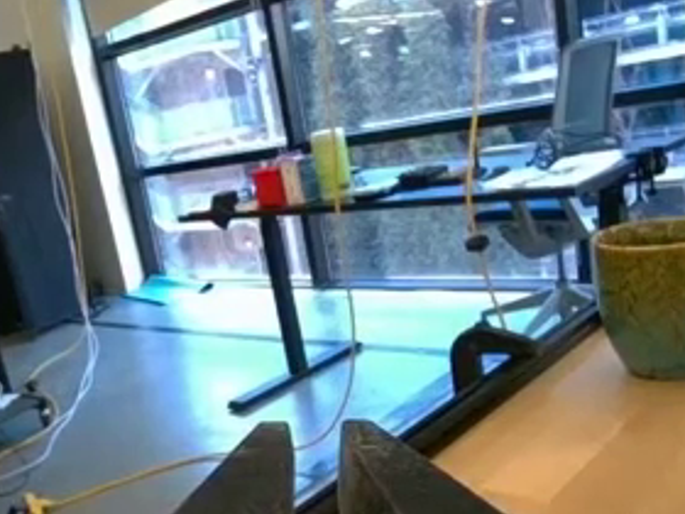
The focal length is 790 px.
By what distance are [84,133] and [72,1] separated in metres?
0.739

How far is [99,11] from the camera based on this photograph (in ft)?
14.619

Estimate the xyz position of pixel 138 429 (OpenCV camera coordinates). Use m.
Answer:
(-0.735, 0.618, 2.741)

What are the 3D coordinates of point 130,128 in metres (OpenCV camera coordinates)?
(-1.277, -0.770, 4.700)

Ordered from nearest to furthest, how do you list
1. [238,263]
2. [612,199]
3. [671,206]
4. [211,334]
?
1. [612,199]
2. [671,206]
3. [211,334]
4. [238,263]

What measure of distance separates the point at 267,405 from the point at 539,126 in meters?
1.603

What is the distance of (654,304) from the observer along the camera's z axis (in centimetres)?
65.0

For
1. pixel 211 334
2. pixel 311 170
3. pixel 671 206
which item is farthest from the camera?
pixel 211 334

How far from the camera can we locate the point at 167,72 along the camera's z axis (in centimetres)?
444.7

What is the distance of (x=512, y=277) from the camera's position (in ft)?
10.743

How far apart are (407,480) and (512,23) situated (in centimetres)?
350.3

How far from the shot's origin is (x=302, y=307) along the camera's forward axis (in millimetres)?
3918

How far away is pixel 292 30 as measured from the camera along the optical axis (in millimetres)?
3934

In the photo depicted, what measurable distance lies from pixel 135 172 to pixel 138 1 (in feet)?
3.248

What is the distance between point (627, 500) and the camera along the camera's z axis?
0.494 metres

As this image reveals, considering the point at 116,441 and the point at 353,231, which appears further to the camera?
the point at 353,231

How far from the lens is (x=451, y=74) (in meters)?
3.547

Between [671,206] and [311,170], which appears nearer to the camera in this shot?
[311,170]

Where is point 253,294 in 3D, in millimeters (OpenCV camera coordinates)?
(-504, 212, 4363)

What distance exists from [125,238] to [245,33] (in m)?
1.466

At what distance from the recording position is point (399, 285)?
3.850 meters

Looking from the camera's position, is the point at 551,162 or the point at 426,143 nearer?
the point at 551,162

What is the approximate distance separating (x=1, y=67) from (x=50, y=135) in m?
0.473
